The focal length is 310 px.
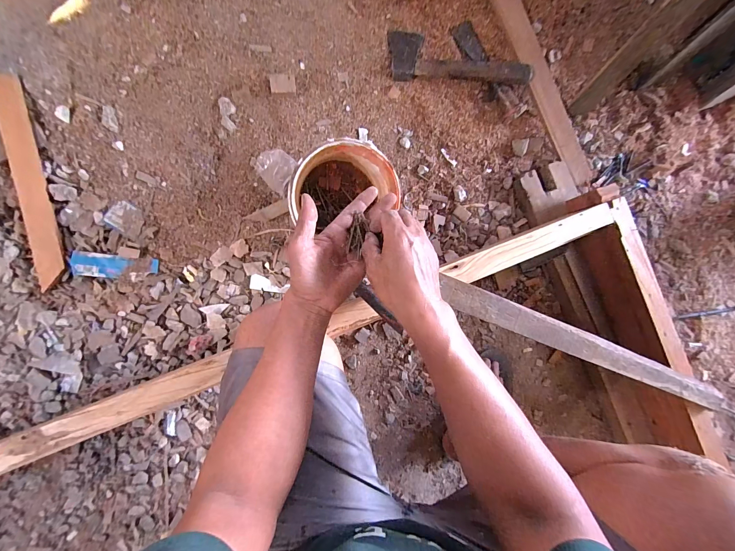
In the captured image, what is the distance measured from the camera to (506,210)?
750 mm

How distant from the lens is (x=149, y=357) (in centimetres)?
66.4

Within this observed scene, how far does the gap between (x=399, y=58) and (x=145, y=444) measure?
3.257ft

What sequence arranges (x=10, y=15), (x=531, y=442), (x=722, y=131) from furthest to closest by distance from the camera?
(x=722, y=131)
(x=10, y=15)
(x=531, y=442)

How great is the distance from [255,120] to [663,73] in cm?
98.0

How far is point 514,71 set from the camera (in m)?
0.690

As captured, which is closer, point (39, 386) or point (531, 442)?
point (531, 442)

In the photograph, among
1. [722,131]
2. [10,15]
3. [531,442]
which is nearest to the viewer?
[531,442]

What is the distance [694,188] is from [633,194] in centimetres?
17.7

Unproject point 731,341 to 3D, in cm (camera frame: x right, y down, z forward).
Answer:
(97.7, 17.9, 83.5)

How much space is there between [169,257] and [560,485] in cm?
74.3

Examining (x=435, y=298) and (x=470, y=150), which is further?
(x=470, y=150)

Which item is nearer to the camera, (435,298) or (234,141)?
(435,298)

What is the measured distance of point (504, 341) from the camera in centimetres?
75.9

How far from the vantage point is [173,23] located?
0.614 meters

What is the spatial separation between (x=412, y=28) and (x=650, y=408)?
1011 millimetres

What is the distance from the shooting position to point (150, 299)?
25.94 inches

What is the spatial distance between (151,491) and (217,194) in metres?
0.652

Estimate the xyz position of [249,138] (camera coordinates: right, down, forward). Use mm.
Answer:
(-254, -296, 670)

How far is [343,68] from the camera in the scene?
2.213 ft

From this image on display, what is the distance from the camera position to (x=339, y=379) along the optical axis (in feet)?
1.508

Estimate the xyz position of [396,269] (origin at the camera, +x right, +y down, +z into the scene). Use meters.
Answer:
(0.032, -0.007, 0.346)

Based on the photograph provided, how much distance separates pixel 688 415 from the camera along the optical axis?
65.3 cm
